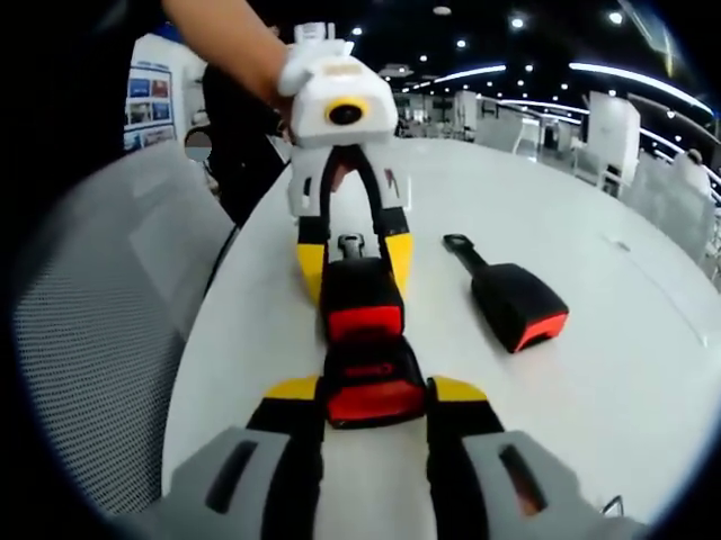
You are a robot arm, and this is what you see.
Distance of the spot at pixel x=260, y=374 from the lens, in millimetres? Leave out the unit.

133

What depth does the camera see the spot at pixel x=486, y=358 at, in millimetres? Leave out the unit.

133

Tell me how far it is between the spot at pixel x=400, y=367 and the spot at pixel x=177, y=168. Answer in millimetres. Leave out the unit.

354

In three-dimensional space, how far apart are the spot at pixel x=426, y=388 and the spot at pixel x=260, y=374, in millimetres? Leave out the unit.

103

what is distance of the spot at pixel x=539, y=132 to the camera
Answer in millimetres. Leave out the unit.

3865

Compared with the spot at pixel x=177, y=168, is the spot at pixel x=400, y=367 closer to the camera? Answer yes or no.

Yes

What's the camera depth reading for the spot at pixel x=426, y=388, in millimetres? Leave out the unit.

100

